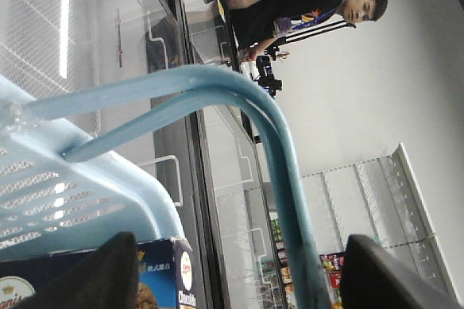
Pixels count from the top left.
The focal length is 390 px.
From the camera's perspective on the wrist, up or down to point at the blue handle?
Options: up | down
up
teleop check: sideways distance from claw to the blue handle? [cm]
1.0 cm left
